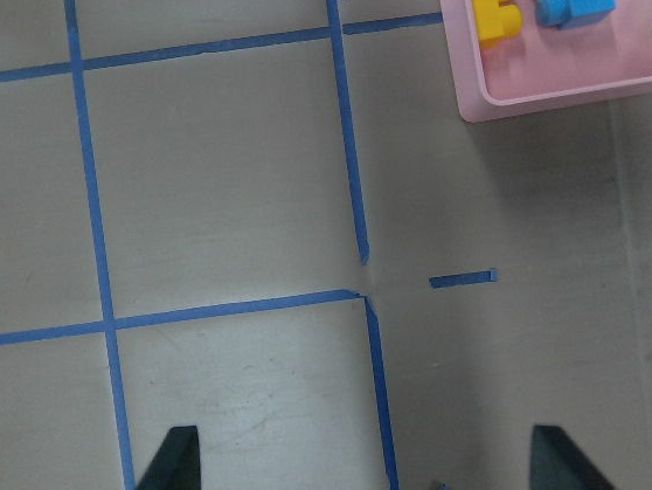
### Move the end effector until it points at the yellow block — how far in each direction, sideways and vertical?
13.1 centimetres to the right and 20.6 centimetres up to line up with the yellow block.

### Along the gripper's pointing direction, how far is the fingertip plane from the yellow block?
Approximately 32.3 centimetres.

